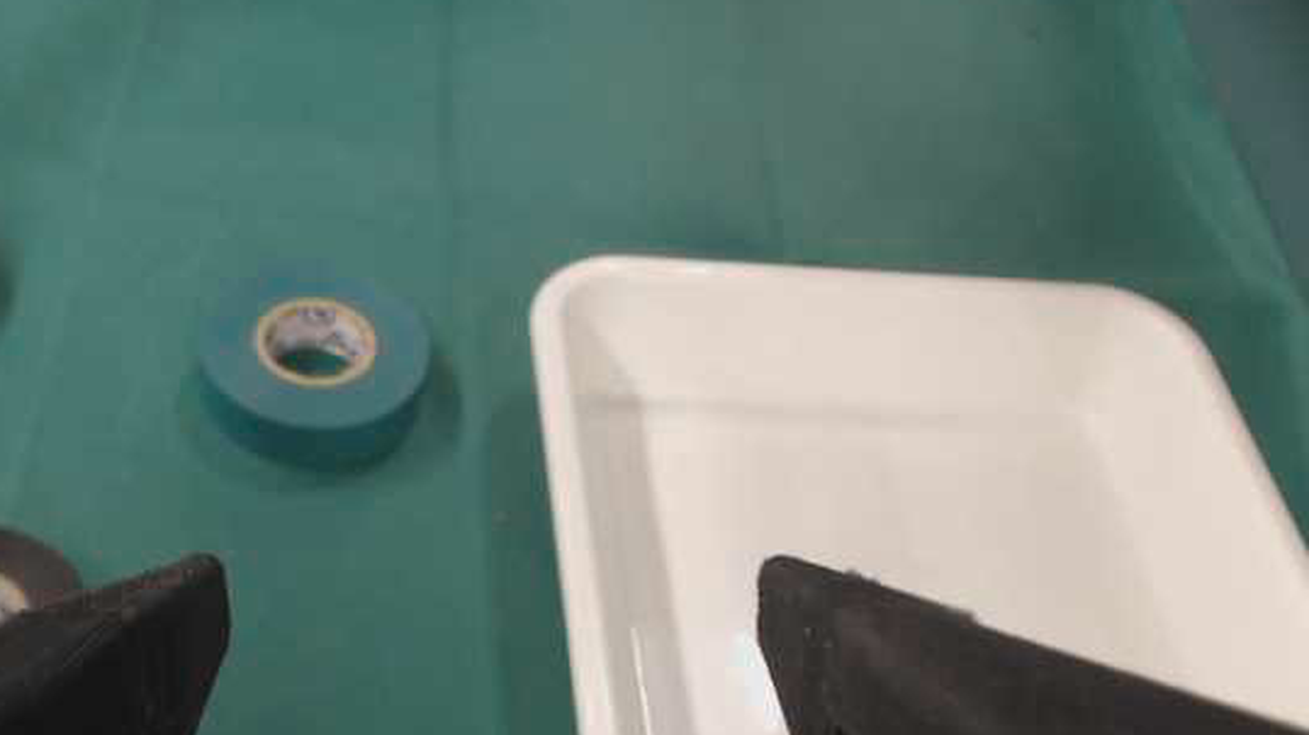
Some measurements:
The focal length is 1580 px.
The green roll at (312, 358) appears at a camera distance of 49 centimeters.
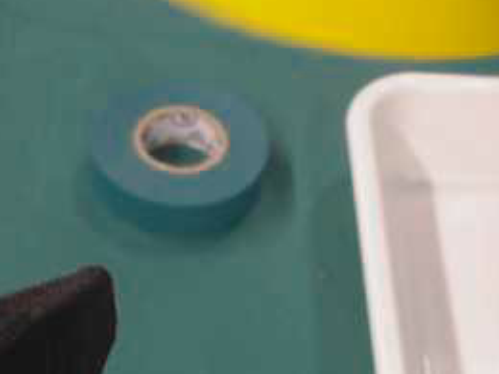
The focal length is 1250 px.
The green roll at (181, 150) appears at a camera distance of 49 centimeters.
